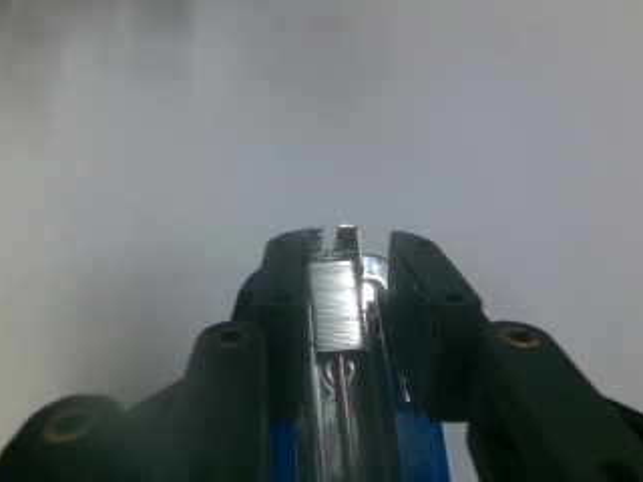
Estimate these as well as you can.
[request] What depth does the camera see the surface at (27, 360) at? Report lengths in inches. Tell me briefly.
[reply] Roughly 5.3 inches from the viewpoint.
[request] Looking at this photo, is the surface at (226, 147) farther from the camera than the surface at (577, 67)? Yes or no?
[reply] no
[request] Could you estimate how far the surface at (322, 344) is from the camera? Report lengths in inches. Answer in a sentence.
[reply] Its depth is about 3.6 inches.
